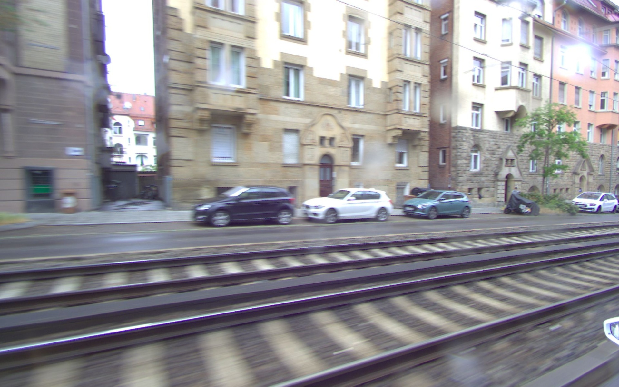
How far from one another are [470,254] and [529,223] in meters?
9.05

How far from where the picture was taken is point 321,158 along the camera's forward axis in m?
18.5

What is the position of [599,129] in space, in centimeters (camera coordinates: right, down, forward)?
(3284, -727, 3622)

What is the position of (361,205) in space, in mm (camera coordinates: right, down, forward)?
(2198, 404, 13970)

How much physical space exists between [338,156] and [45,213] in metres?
13.5

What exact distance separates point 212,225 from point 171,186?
5825 mm

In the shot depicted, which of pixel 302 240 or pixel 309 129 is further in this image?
pixel 309 129

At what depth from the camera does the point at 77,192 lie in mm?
12860

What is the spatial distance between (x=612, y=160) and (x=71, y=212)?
51.4 meters

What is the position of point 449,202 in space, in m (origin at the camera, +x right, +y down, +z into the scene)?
(7.35, 0.31, 16.94)

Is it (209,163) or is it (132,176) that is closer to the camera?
(209,163)

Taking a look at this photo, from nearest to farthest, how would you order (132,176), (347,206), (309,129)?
(347,206)
(309,129)
(132,176)

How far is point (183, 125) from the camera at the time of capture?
48.0 feet

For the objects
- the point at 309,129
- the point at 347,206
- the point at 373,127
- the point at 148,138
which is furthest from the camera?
the point at 148,138

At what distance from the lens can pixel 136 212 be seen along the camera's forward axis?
11.7 metres

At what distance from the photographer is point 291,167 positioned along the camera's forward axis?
17.4 m

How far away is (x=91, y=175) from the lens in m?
13.4

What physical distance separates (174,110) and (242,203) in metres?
6.21

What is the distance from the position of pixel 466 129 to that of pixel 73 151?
81.0 ft

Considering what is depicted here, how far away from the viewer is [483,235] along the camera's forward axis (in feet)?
35.1

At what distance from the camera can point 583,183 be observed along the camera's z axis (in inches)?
1342

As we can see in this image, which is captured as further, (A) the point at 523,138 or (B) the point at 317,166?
(A) the point at 523,138

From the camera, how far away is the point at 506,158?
26946 mm
